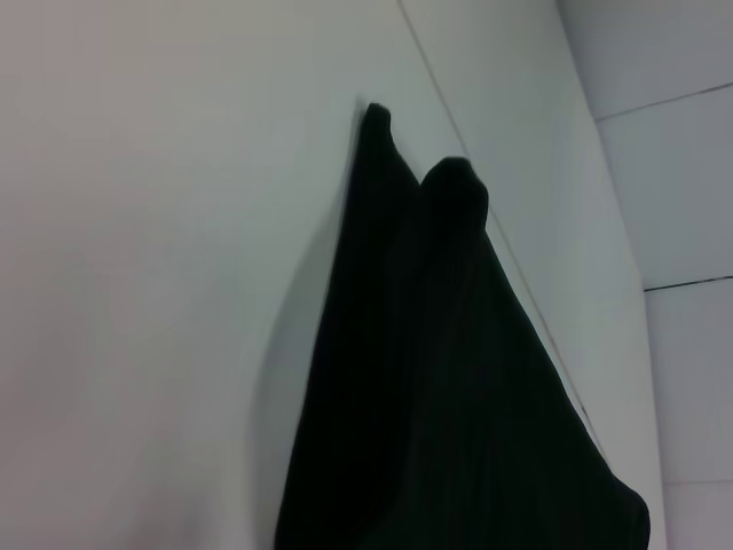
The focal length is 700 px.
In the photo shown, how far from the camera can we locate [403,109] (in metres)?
0.37

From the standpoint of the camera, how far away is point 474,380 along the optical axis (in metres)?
0.38

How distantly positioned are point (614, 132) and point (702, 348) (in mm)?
386

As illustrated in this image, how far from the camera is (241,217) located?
22.2 cm

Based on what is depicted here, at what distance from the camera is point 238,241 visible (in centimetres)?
21.9

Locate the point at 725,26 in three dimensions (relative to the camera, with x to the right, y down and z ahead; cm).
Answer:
(46.8, -32.3, 89.8)

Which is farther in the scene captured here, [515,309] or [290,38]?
[515,309]

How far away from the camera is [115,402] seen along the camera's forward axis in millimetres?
163

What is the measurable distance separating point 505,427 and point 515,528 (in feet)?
0.18

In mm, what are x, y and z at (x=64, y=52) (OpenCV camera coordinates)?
(-71, -55, 169)

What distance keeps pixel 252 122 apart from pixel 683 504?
98.3 cm

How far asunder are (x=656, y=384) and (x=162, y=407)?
1102mm

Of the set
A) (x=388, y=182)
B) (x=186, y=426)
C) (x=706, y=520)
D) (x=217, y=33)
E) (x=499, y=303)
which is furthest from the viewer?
(x=706, y=520)

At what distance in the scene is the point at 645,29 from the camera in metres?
0.92

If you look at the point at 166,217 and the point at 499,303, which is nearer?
the point at 166,217

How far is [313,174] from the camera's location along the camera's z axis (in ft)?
0.89

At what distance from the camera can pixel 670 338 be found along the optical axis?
3.845 feet

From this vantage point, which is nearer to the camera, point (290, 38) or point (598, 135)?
point (290, 38)

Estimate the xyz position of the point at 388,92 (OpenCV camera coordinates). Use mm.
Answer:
(15, -95, 353)

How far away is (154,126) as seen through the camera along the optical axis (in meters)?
0.19

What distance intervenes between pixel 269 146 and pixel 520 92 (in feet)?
1.42

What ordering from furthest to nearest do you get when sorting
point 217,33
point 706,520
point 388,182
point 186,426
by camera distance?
point 706,520 → point 388,182 → point 217,33 → point 186,426

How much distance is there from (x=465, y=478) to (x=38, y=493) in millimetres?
242
